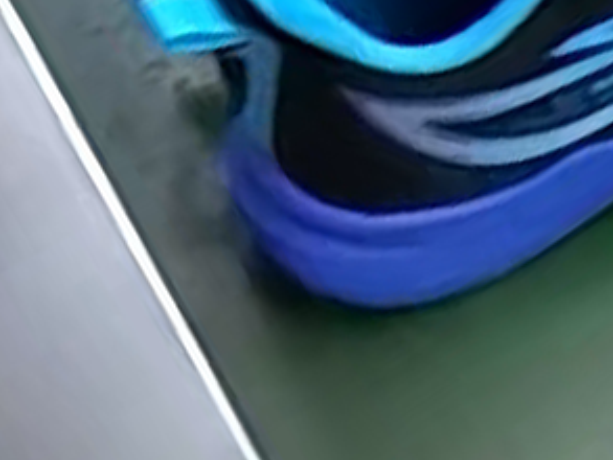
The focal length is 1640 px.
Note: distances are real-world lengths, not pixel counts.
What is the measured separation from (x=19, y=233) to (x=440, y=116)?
0.138 m

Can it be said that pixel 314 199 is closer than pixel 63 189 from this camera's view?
Yes

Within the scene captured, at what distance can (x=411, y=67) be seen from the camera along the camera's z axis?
0.404m

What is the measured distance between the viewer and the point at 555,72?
0.416 metres

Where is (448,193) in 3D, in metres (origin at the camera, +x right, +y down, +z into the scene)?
(0.038, -0.010, 0.436)

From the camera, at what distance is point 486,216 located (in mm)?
449

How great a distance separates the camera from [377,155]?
429 millimetres

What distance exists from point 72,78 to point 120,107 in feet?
0.062

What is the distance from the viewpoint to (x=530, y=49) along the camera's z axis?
16.05 inches

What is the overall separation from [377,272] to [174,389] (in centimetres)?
6.4

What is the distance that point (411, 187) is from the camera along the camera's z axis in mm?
435

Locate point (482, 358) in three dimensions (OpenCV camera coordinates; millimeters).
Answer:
(49, 36, 461)

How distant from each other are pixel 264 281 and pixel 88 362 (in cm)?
5.8

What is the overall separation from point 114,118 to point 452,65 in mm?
155

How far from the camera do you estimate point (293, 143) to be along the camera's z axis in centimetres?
43.0

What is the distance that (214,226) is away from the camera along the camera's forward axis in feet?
1.629

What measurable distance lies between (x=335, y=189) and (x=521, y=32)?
0.229 ft

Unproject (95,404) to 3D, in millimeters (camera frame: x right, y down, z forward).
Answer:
(-55, 46, 446)

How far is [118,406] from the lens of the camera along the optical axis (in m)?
0.444
